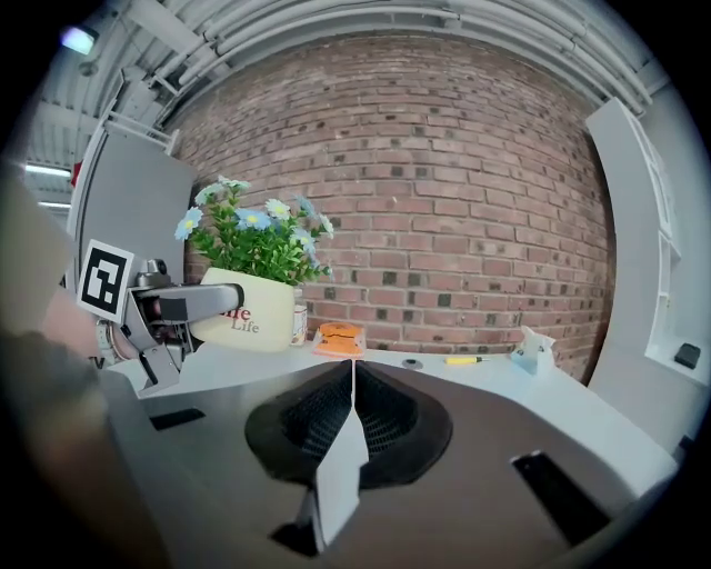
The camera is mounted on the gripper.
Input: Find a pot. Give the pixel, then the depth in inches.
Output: 250,309, 5.7 inches
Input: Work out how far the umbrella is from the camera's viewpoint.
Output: Umbrella not found.
